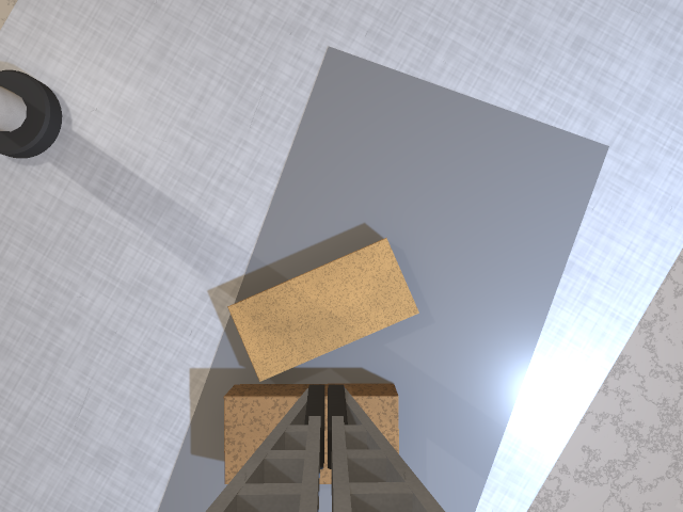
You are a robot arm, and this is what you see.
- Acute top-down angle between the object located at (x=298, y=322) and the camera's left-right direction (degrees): 23°
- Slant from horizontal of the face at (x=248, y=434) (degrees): 0°
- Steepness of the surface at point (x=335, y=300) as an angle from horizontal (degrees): 0°
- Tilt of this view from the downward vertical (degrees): 1°
